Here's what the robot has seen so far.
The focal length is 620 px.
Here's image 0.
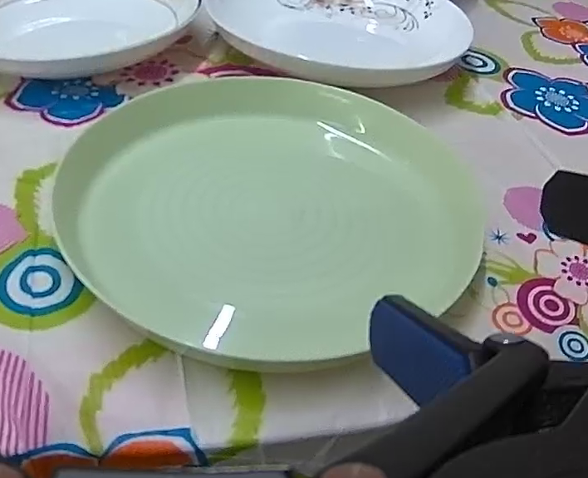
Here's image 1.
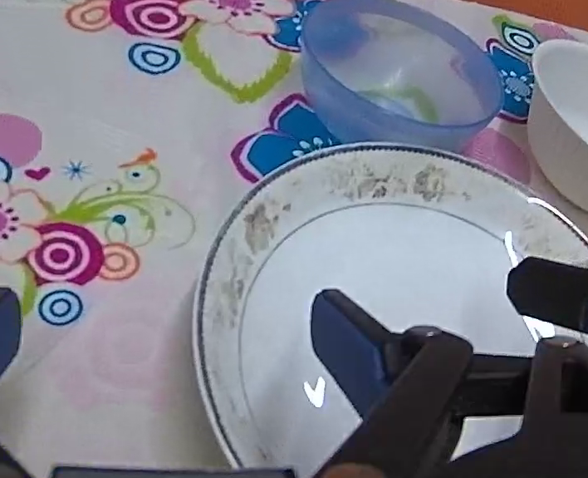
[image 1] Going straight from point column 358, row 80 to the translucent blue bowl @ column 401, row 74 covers 28 millimetres.
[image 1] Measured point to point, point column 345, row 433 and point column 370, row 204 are 92 millimetres apart.
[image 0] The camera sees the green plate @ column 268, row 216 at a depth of 267 millimetres.
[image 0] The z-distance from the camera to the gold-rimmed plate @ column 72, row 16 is 398 millimetres.
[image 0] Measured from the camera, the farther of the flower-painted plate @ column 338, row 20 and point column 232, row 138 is the flower-painted plate @ column 338, row 20.
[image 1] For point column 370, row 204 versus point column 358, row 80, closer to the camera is point column 370, row 204.
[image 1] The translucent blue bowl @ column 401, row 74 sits 323 millimetres from the camera.
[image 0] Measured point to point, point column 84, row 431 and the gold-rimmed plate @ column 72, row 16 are 324 millimetres apart.
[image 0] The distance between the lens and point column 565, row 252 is 268 millimetres.
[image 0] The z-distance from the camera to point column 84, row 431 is 179 millimetres.
